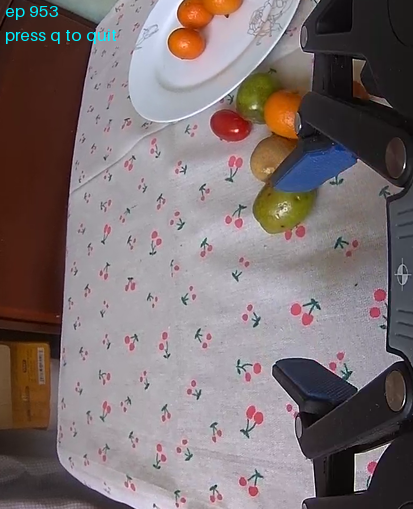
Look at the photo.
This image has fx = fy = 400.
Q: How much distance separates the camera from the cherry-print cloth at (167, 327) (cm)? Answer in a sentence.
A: The depth is 27.0 cm.
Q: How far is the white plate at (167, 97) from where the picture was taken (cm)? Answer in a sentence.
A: That's 31.1 cm.
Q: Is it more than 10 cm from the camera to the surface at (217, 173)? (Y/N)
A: Y.
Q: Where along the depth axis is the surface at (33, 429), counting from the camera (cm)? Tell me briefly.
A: Roughly 49.6 cm.
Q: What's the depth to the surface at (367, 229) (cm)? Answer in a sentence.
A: I'd say 18.1 cm.
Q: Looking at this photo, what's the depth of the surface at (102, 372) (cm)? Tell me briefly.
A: 31.6 cm, roughly.
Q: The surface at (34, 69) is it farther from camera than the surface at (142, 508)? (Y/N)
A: Y.
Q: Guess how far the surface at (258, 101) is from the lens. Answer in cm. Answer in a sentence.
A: It's 22.0 cm away.
